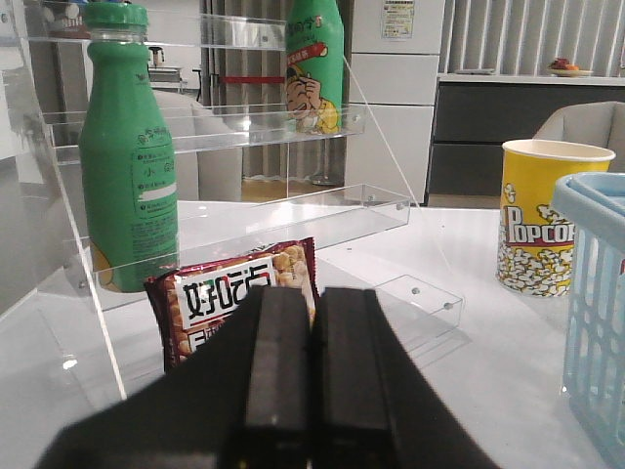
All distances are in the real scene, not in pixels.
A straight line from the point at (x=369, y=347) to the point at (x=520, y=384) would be 40.5 centimetres long.
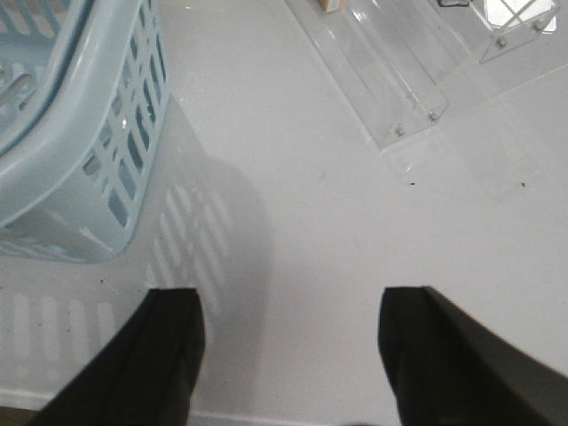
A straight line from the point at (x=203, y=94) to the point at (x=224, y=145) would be 5.2 centimetres long.
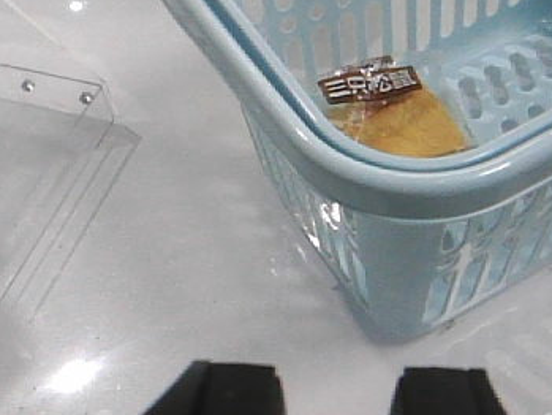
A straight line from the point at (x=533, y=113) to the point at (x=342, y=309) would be 19.0 centimetres long.
